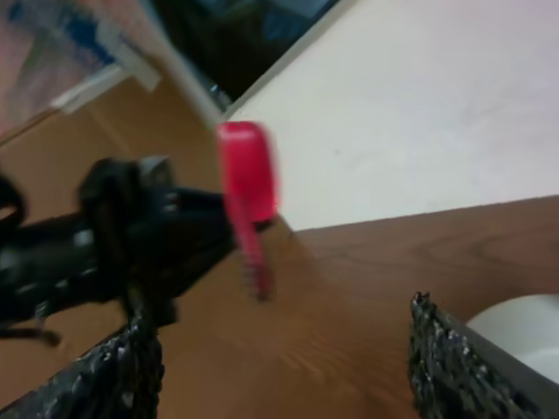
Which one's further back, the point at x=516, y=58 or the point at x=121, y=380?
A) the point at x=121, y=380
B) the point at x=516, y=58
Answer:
B
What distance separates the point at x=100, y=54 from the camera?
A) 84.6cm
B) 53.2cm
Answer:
A
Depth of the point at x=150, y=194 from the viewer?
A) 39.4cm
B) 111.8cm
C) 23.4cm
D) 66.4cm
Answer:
C
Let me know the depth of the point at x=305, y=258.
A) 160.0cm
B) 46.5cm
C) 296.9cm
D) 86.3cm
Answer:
D
